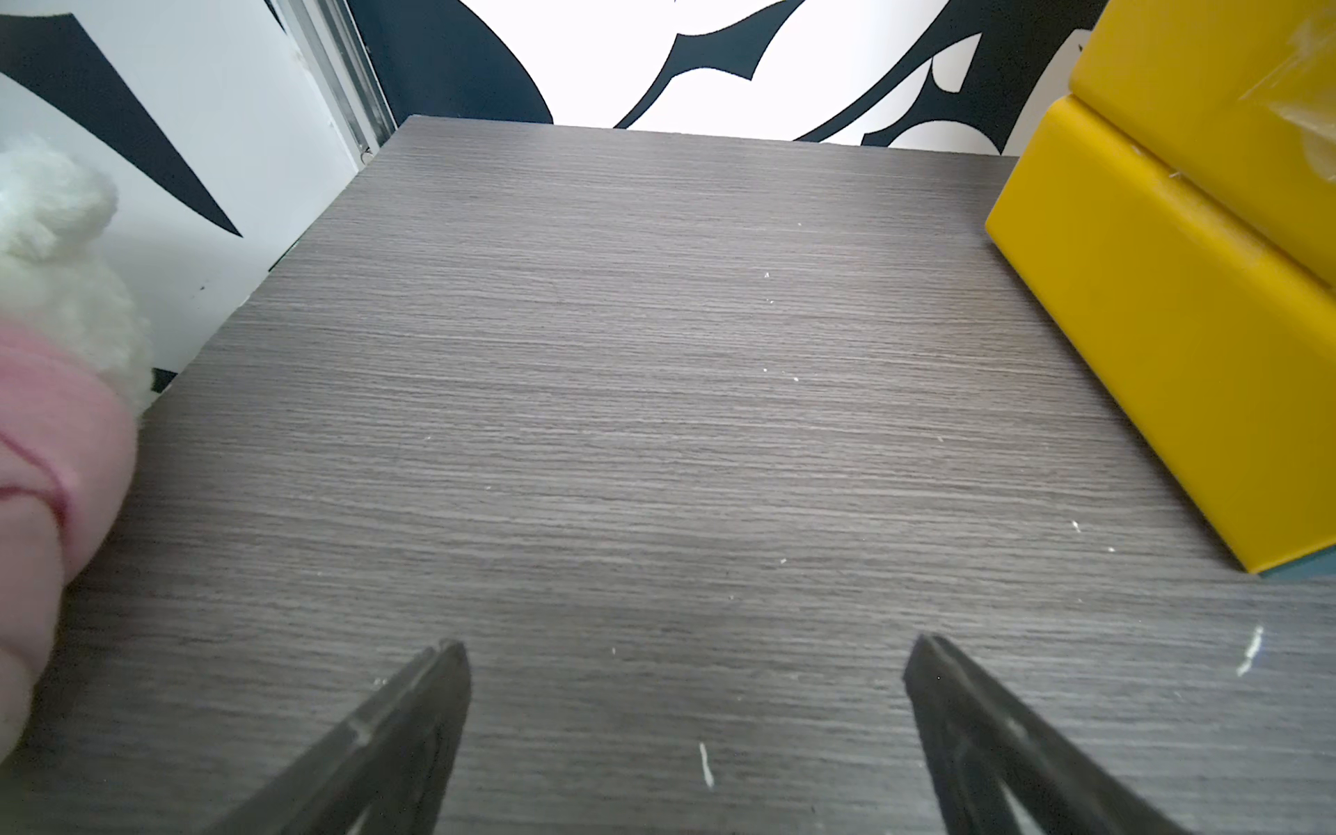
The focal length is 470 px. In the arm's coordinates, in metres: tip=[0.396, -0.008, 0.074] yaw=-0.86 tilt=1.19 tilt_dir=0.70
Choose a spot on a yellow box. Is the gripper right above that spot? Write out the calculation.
Yellow box: at (1190, 311)
Going straight down, the gripper lands at: (673, 722)
Error right in the picture ≈ 0.197 m
Error up in the picture ≈ 0.119 m
Picture right, in the arm's axes = (cos(yaw), sin(yaw)) = (cos(-0.86), sin(-0.86)) = (0.652, -0.758)
Picture up, in the arm's axes = (-sin(yaw), cos(yaw)) = (0.758, 0.652)
Move = error right × picture right + error up × picture up = 0.197 × (0.652, -0.758) + 0.119 × (0.758, 0.652) = (0.219, -0.072) m
New position = tip + move = (0.396, -0.008) + (0.219, -0.072) = (0.615, -0.080) m
Distance to move = √(0.219² + (-0.072)²) = 0.231 m
Lined up (within 0.02 m)? 0.231 ≥ 0.02, so no
